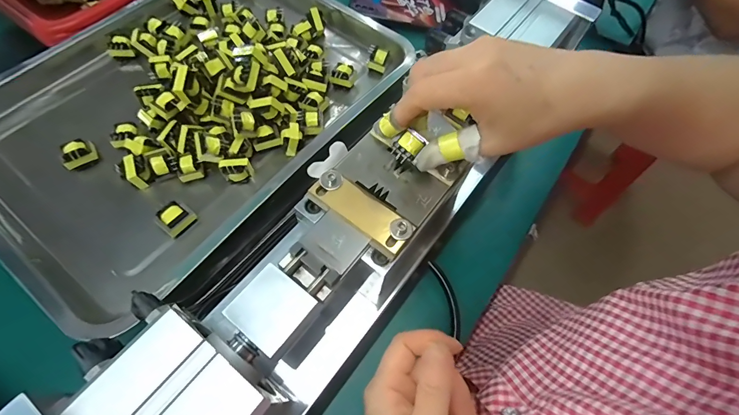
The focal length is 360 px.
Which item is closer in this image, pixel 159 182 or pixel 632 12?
pixel 159 182

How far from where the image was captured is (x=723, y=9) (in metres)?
0.663

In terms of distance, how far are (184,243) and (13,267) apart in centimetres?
10.9

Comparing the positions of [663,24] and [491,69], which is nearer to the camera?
[491,69]

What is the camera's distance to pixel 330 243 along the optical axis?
0.241m

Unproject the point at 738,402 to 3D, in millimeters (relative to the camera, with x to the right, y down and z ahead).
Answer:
(165, 87, 163)

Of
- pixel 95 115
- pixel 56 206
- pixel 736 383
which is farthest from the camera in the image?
pixel 95 115

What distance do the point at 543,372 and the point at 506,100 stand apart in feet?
0.613

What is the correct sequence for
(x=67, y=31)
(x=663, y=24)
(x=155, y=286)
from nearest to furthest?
(x=155, y=286) → (x=67, y=31) → (x=663, y=24)

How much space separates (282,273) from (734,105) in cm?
32.2

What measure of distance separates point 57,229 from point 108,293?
0.088 meters

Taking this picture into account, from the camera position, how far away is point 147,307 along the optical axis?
0.723 feet

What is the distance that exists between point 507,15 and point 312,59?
19.3 centimetres

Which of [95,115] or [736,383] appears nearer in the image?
[736,383]

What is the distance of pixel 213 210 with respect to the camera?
1.062ft

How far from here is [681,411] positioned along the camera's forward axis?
179mm

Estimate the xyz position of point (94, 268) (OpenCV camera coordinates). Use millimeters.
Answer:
(-213, 47, 282)

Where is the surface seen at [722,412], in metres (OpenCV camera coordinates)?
(0.160, 0.093, 0.165)

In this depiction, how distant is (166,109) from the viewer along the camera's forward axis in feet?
1.060

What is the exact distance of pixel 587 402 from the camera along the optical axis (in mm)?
204

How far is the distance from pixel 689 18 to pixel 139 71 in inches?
37.28

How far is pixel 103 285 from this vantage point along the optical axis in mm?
271

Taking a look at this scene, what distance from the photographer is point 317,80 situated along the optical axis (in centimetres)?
36.2
